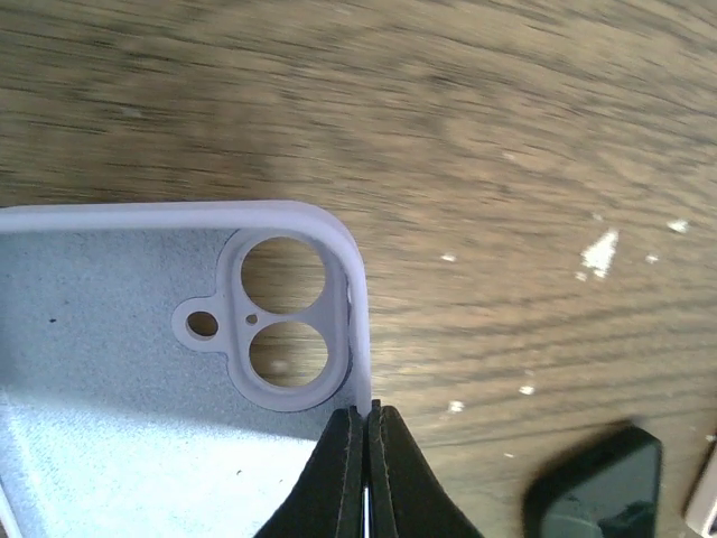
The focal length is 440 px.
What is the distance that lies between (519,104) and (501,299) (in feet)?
0.205

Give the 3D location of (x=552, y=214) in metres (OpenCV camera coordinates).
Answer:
(0.064, -0.020, 0.147)

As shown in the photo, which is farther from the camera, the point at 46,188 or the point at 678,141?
the point at 678,141

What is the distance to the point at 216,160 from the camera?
102mm

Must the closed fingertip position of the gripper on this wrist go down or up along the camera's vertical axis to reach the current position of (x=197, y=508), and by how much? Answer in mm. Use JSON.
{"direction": "down", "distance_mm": 32}

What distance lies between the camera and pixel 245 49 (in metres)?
0.097

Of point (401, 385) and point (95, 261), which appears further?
point (401, 385)

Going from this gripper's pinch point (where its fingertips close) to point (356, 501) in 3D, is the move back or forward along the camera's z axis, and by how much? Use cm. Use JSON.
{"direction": "back", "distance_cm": 3.7}

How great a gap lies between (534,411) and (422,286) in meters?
0.083

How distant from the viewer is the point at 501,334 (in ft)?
0.508

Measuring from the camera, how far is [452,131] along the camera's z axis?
0.123 meters

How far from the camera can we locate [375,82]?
0.110m

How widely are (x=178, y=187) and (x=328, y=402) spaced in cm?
6.8

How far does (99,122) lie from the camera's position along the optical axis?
0.298 ft

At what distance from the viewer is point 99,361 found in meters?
0.104

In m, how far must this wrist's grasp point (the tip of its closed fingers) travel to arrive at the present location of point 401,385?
0.051

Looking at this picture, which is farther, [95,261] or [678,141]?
[678,141]

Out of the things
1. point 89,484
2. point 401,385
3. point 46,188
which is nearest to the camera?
point 46,188

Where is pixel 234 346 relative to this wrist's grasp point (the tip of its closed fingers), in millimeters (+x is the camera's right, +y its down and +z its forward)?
(-34, -16, 18)

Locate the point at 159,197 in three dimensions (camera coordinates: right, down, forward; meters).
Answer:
(-0.046, -0.017, 0.099)

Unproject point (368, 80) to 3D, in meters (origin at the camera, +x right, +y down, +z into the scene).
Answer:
(0.001, -0.048, 0.110)

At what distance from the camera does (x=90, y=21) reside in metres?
0.085

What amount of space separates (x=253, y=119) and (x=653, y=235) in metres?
0.157

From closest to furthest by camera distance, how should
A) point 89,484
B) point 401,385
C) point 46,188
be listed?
1. point 46,188
2. point 89,484
3. point 401,385

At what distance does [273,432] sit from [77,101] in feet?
0.300

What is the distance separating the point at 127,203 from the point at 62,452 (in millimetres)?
65

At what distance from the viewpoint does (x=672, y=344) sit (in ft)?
0.655
